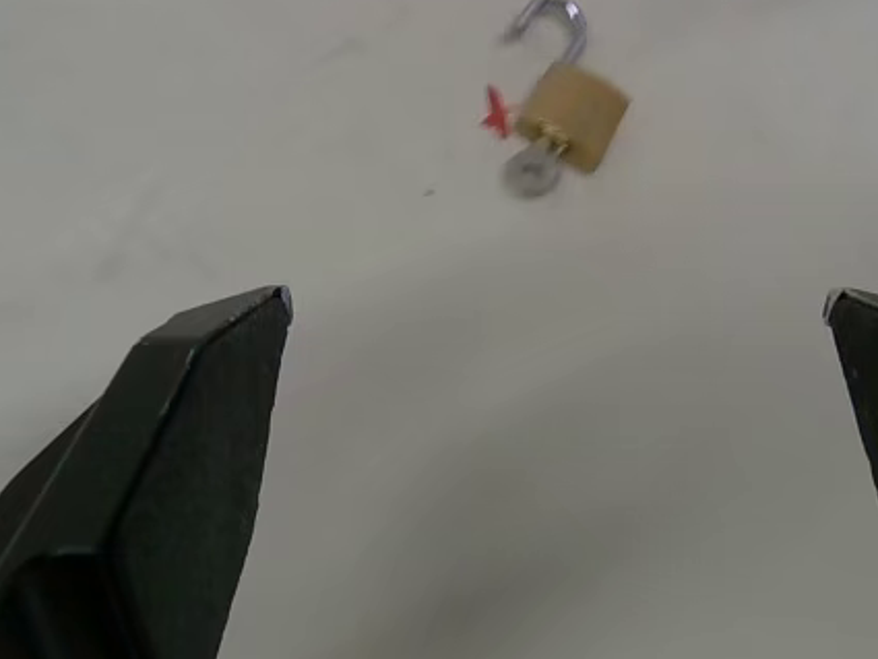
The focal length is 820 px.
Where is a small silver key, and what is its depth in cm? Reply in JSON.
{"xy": [531, 174], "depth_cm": 20.1}
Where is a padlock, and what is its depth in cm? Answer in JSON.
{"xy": [573, 112], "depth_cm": 20.9}
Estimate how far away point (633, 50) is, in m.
0.229
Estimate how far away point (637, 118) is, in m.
0.219
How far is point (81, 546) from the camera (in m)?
0.058
